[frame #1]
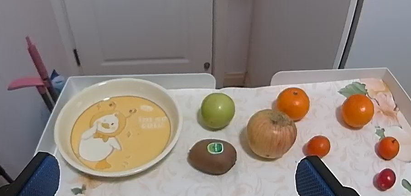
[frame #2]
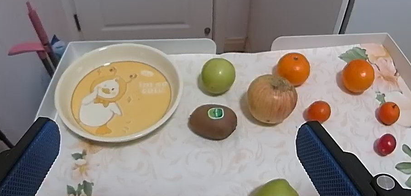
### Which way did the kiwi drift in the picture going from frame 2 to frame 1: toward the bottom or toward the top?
Toward the bottom.

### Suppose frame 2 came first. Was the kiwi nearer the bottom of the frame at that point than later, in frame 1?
No.

